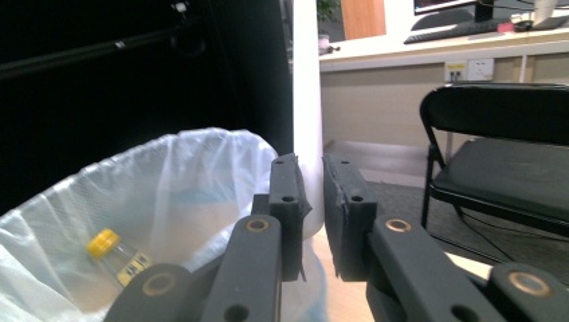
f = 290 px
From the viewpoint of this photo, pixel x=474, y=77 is 48.7in away.
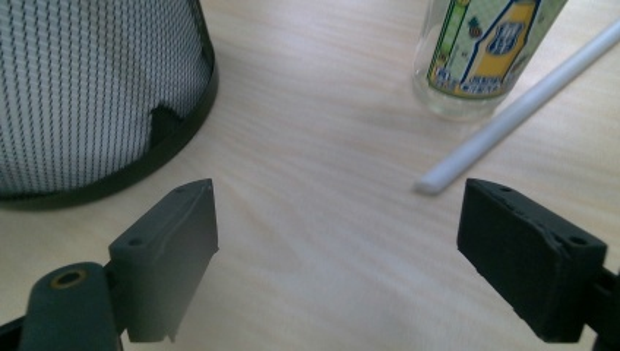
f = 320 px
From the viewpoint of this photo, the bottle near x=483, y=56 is 6.8in away.
